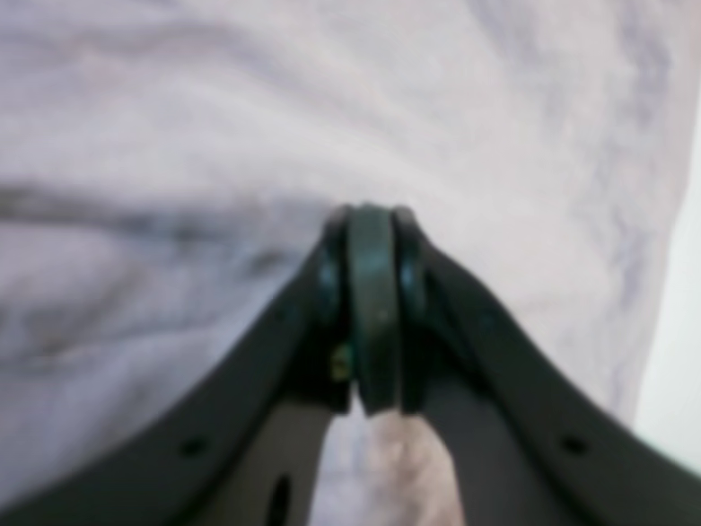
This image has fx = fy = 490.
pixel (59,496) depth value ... 5.3 cm.
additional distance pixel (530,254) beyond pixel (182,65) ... 2.5 cm.
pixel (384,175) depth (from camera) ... 13.2 cm.
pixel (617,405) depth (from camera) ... 15.4 cm.
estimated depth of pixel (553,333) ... 14.7 cm.
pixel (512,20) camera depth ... 13.9 cm.
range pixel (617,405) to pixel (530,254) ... 6.1 cm.
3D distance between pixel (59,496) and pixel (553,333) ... 13.2 cm.
